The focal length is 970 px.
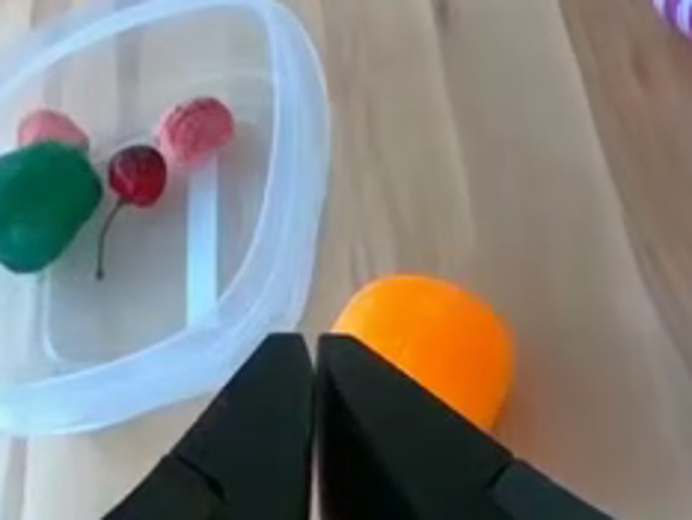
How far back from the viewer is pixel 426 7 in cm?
35.8

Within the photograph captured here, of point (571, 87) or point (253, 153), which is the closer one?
point (571, 87)

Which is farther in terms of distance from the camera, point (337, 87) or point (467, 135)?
point (337, 87)

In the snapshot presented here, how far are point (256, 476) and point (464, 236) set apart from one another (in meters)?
0.246

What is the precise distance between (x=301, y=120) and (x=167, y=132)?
53mm

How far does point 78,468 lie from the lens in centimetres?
33.3

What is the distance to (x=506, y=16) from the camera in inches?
13.47

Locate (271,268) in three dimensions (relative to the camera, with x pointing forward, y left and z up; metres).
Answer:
(0.336, 0.027, -0.003)

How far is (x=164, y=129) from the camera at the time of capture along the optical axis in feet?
1.211

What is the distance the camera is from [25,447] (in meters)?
0.348

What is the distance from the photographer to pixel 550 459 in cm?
27.1

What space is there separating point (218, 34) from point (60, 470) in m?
0.188

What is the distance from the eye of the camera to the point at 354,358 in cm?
9.9

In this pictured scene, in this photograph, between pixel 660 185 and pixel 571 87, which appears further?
pixel 571 87

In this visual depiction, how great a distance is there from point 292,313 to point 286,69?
101mm

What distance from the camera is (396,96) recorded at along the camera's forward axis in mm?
347

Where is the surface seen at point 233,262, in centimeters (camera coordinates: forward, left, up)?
(34.4, 4.1, -0.1)
